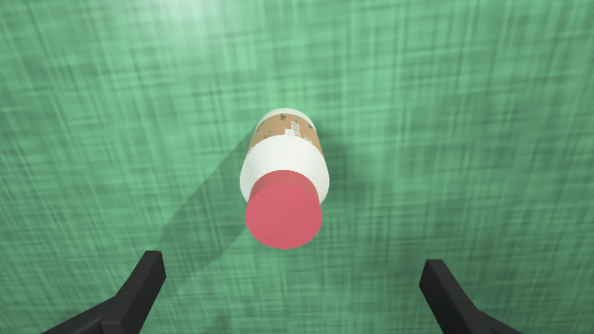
**To reach the spot at column 354, row 151, how far do I go left or right, up or down, forward or back? Reply in plain English.**
To bring the fingertips to the spot at column 354, row 151, the gripper must move 4.6 cm right, 0.6 cm up and 10.3 cm forward.

**To reach the bottle, how far do I go left or right, up or down, forward or back? Reply in plain English.**
To bring the fingertips to the bottle, the gripper must move 0.3 cm left, 3.1 cm up and 1.3 cm forward.

**In gripper-forward terms, how far away is the spot at column 3, row 249 from the tips? Reply in plain English.**
In the gripper's forward direction, the gap from the tips to the spot at column 3, row 249 measures 10.3 cm.

